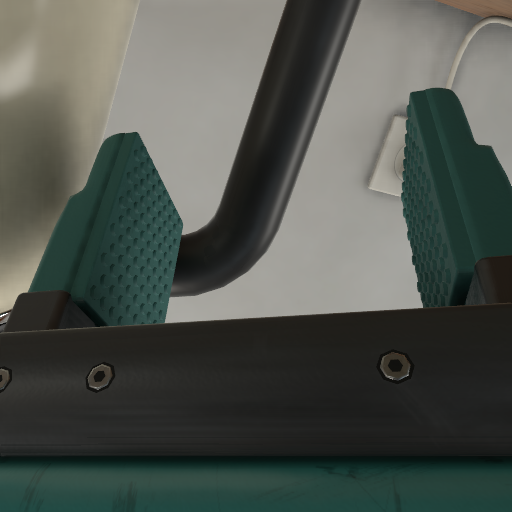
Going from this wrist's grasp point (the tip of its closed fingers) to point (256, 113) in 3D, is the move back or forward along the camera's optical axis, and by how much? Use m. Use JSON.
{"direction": "forward", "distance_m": 0.021}

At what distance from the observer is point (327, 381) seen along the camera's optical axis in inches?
2.44

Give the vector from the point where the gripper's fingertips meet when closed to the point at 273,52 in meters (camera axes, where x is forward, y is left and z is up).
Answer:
(0.016, 0.001, 0.040)

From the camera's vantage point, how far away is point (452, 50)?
47.6 centimetres

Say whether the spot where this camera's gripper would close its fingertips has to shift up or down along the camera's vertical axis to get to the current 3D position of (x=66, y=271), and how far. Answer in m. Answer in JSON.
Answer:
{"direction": "down", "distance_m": 0.028}

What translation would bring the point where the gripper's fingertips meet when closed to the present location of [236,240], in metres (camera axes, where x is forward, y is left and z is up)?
(0.032, 0.013, -0.019)

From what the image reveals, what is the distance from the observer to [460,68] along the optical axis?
0.484 m

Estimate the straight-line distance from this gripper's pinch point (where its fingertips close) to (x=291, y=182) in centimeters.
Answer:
3.0

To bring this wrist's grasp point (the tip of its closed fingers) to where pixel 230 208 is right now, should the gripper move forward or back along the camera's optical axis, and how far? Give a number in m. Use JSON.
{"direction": "forward", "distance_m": 0.031}

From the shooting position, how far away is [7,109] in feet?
0.358

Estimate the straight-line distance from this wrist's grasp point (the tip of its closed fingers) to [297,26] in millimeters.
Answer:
46

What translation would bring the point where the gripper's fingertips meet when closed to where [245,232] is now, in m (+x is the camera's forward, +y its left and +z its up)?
(0.031, 0.010, -0.017)

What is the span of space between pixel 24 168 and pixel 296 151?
0.082 metres

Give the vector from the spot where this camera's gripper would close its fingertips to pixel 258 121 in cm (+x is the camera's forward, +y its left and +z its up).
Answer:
(2.0, 0.5, 1.9)

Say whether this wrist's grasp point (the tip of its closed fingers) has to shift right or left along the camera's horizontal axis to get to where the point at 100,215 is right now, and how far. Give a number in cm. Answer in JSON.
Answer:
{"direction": "left", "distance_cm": 4.1}

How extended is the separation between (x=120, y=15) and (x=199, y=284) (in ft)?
0.290

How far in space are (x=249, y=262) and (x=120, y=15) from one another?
87 millimetres

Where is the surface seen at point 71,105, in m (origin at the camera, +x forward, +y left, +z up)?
(0.125, 0.050, 0.041)

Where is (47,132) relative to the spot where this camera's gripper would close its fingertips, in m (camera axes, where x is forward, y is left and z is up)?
(-0.007, 0.062, 0.008)

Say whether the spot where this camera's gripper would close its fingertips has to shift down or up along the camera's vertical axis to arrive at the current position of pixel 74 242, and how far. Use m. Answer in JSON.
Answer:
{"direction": "down", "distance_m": 0.022}
